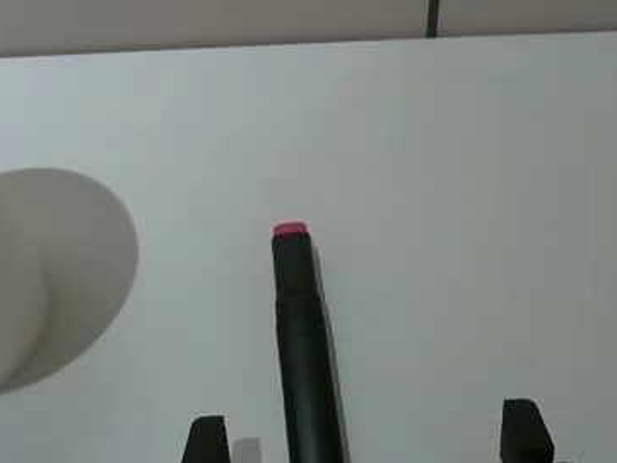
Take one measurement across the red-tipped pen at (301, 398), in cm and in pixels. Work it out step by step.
Actual size ≈ 1.4 cm
Edges: (284, 400), (335, 395)
Size in the image = √((335 - 284)² + (400 - 395)²) = 51 px
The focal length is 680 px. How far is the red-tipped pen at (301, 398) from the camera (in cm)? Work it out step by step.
Distance = focal length · actual size / size in the image = 680 · 1.4 / 51 = 18.7 cm
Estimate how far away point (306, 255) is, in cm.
21.1
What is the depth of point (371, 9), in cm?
27.7
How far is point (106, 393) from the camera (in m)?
0.20
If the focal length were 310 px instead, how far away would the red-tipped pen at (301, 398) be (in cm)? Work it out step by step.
Distance = focal length · actual size / size in the image = 310 · 1.4 / 51 = 8.5 cm
